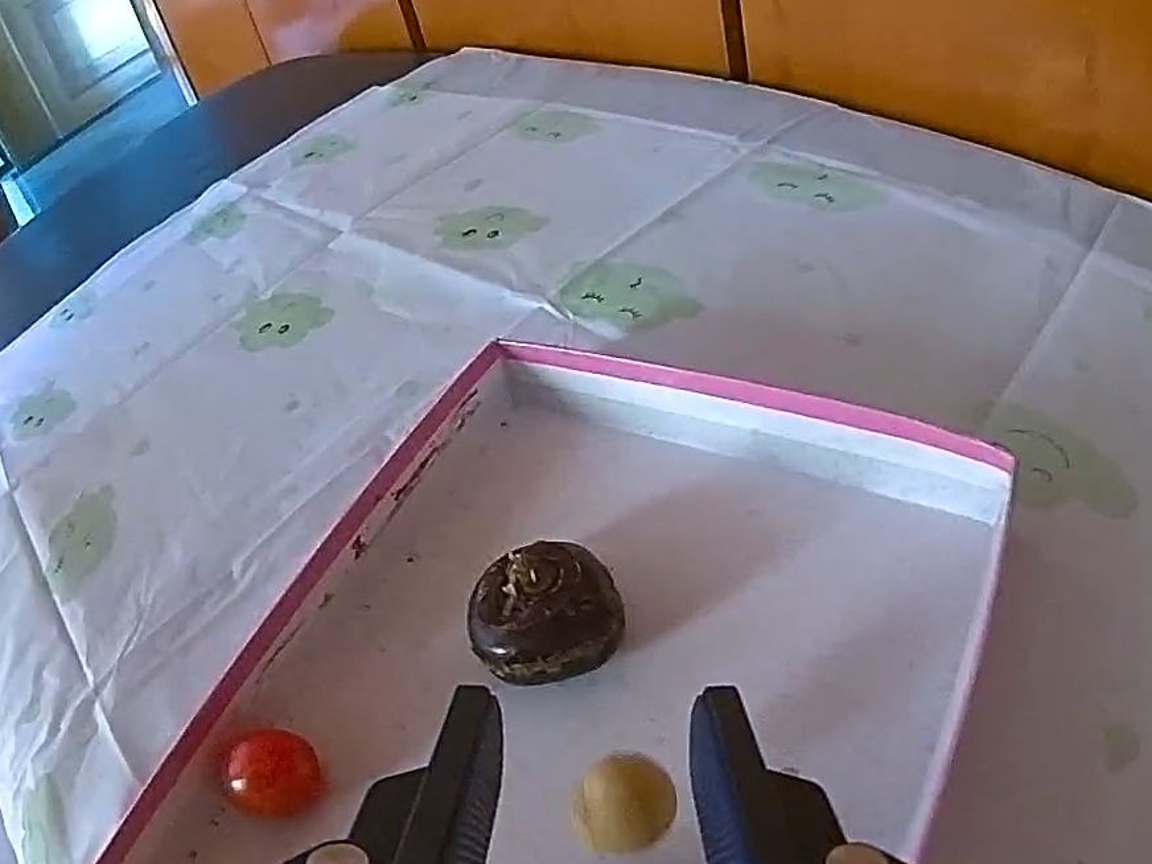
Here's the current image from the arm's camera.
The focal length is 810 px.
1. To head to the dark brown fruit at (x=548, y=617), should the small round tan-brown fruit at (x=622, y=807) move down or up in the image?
Up
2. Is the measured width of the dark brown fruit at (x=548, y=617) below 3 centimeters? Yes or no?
No
